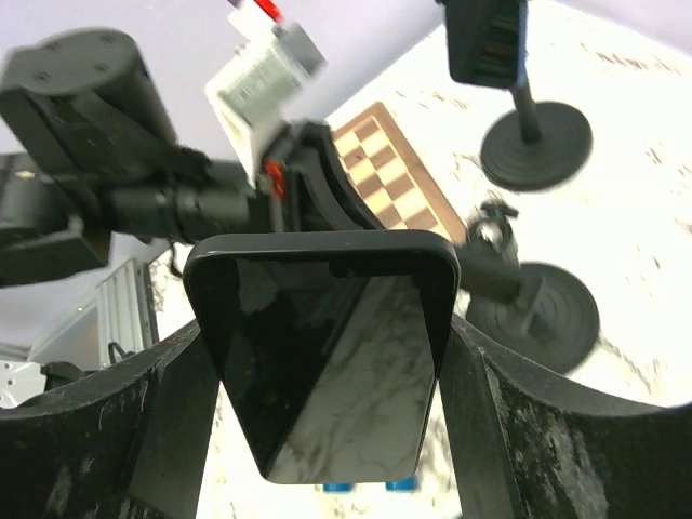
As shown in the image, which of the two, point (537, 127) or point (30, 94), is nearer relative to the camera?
point (30, 94)

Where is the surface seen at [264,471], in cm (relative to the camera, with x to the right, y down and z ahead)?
(-3.6, 8.9, 17.8)

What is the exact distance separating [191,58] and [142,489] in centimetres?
59.6

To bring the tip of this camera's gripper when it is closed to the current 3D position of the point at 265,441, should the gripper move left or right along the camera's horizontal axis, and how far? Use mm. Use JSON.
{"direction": "left", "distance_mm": 26}

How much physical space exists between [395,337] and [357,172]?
1.446 ft

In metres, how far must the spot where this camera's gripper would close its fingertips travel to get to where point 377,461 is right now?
0.068

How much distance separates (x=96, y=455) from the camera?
73 millimetres

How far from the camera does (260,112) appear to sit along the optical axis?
8.00 inches

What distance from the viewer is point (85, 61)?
0.205 metres

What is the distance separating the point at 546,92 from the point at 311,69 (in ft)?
1.273

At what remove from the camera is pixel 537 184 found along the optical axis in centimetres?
43.1

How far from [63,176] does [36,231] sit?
0.039 meters

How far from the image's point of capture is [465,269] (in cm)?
23.5

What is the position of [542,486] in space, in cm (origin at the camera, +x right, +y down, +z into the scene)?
(2.9, 3.4, 6.3)

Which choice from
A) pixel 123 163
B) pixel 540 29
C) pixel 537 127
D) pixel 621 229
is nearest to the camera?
pixel 123 163

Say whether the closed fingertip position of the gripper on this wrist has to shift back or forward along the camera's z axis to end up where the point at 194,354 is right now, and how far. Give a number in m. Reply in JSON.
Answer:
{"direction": "back", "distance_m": 0.033}

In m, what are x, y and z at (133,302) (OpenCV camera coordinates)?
(-0.355, 0.067, 0.696)

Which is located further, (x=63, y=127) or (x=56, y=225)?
(x=56, y=225)

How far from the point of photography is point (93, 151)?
8.56 inches

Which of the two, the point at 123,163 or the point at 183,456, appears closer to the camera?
the point at 183,456

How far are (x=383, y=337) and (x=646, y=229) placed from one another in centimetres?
36.2

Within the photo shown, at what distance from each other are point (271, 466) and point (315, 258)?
11.7cm

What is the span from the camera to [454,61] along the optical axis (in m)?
0.347

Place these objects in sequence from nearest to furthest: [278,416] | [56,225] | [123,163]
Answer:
1. [278,416]
2. [123,163]
3. [56,225]

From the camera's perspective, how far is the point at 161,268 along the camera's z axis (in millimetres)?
705

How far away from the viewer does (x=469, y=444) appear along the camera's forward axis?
0.103 metres

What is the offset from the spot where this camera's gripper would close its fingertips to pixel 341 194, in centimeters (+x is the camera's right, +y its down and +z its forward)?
(0.1, -6.3, 12.4)
